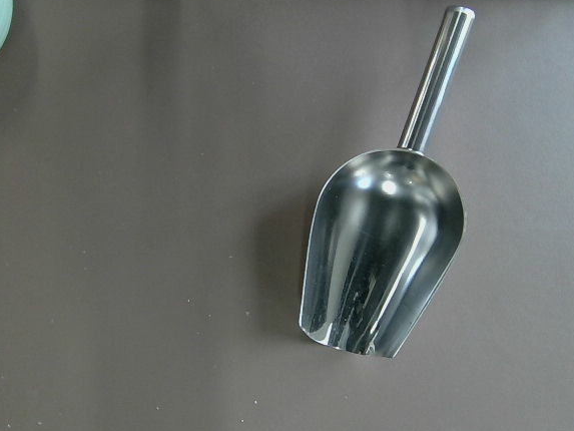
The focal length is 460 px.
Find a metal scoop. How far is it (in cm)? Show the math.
Pixel: (386, 261)
Edge pixels: (345, 350), (460, 7)
Span in pixels = sqrt((460 - 345)^2 + (350 - 7)^2) = 362 px
Actual span: about 23.8 cm
Distance = focal length * actual span / span in pixels = 460 * 23.8 / 362 = 30.2 cm
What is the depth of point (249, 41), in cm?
34.6
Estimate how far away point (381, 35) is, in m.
0.348
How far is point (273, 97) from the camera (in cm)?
34.5
